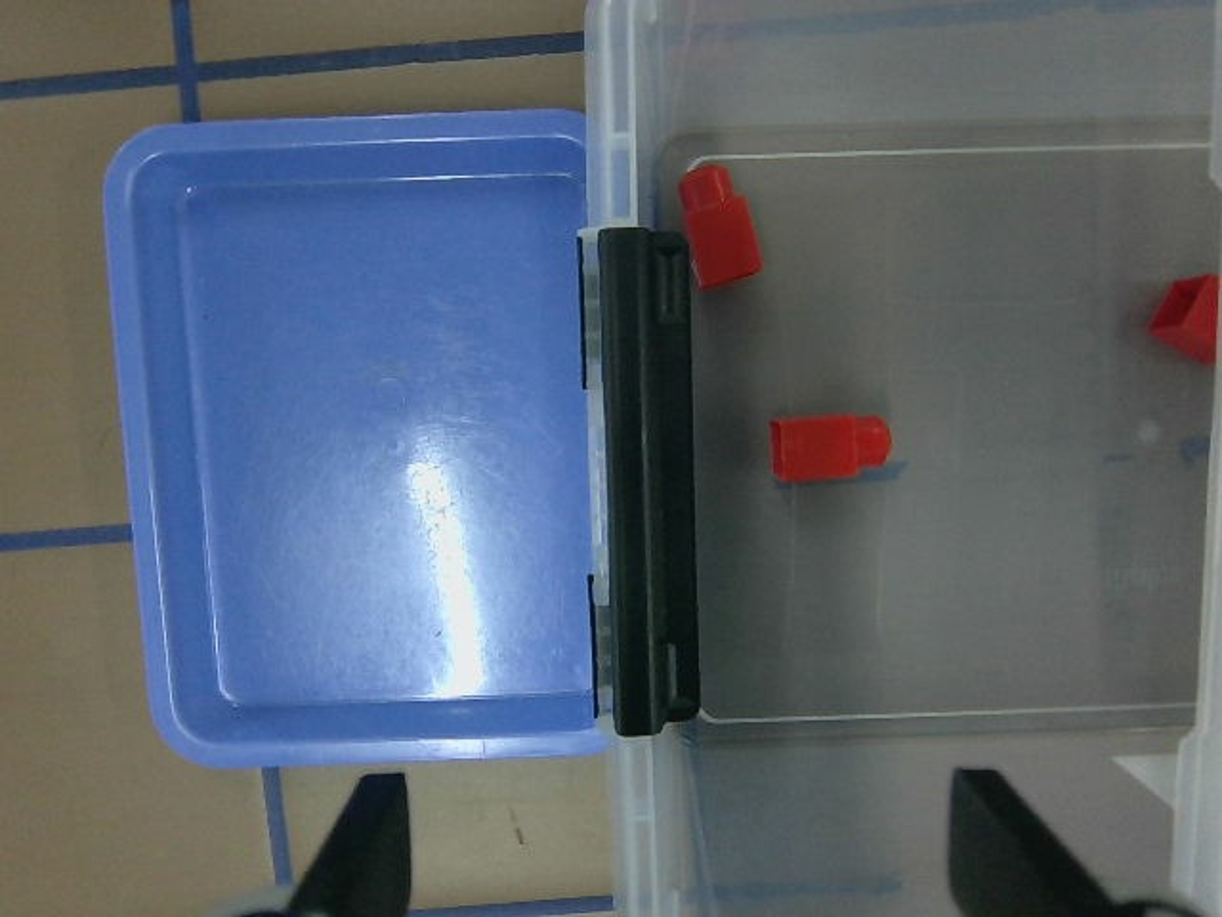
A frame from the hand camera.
1. Before I go further, how long is the black latch located at column 642, row 262?
It comes to about 6.9 inches.
2. Planning a pinch grasp on the black latch located at column 642, row 262: how wide is it?
I'd put it at 1.2 inches.
3. Depth reading at the black latch located at column 642, row 262?
11.9 inches.
